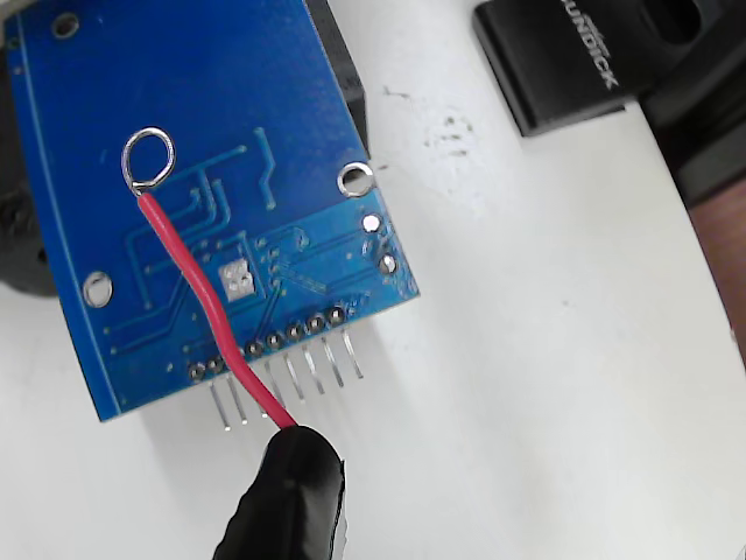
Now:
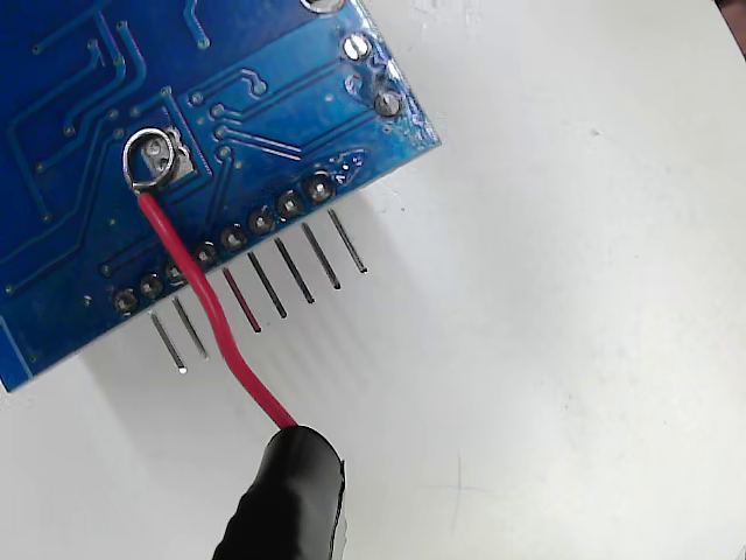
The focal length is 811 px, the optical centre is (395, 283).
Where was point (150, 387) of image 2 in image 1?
[191, 443]
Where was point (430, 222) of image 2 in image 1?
[419, 345]
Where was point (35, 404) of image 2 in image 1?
[96, 442]
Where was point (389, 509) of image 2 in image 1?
out of view
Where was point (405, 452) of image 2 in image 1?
[380, 518]
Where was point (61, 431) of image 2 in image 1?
[114, 466]
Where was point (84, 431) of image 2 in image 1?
[133, 469]
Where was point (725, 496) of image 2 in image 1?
out of view
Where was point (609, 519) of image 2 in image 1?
out of view
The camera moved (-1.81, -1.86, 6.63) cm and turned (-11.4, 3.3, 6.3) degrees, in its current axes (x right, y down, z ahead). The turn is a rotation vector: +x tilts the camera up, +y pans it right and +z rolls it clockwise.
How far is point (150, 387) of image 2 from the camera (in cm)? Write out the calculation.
Match in image 1: (191, 443)
Lens distortion: too large to triangulate
Estimated depth ≈ 21.3 cm
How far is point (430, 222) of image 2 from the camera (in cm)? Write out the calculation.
Match in image 1: (419, 345)
Lens distortion: small
With the camera's turn undone = (419, 345) rotated by (11.4, -3.3, -6.3) degrees = (370, 183)
Disparity in x = 370 − 430 = -60 px
Pixels from centre = 370 − 395 = -25 px
Depth = (focal length × move right − pixels from centre × move ahead) ÷ disparity = (811 × (-1.81) − (-25) × 6.63) ÷ (-60) = (-1467.91 − (-165.75)) ÷ (-60) = -1302.16 ÷ (-60) = 21.7 cm
